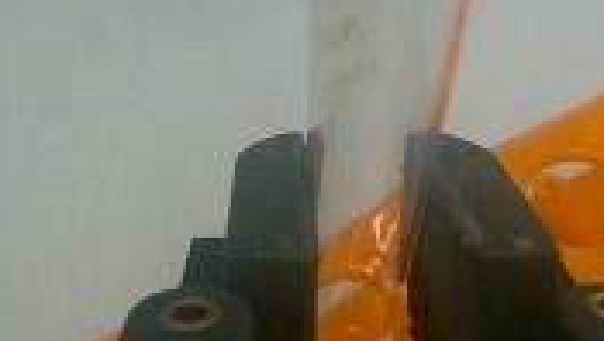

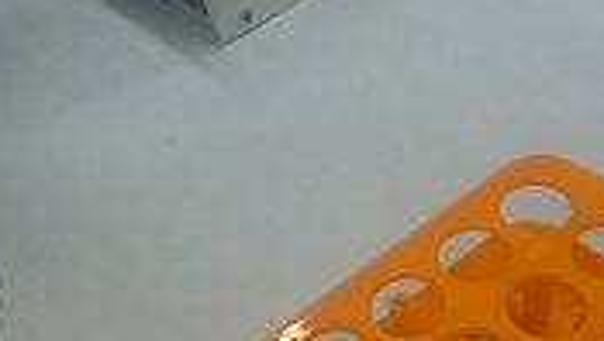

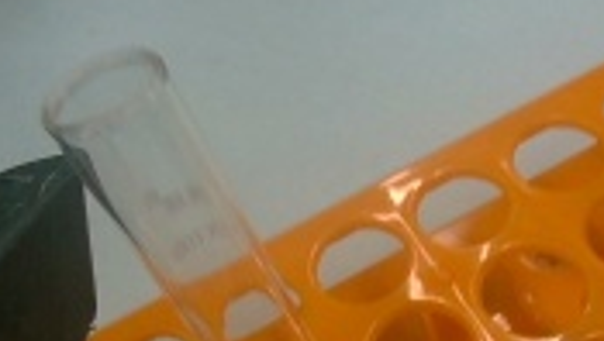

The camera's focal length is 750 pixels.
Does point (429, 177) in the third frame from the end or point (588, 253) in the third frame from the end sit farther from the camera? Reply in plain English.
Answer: Point (588, 253) in the third frame from the end sits farther back.
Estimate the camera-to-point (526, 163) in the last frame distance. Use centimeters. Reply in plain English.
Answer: 16.0 cm.
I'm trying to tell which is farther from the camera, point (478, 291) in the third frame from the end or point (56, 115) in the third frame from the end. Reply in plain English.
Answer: It's point (56, 115) in the third frame from the end.
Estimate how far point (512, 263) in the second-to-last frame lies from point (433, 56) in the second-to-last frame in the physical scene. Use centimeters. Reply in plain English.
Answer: Around 16.4 cm.
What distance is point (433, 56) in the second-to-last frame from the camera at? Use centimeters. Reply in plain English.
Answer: 32.8 cm or so.
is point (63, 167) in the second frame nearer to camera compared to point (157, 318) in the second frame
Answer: no
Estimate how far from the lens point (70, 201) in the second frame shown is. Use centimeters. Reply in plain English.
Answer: It's about 29.9 cm away.
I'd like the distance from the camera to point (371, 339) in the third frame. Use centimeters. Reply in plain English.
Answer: 13.1 cm from the camera.
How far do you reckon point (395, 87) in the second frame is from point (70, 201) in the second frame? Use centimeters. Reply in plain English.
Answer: About 14.0 cm.
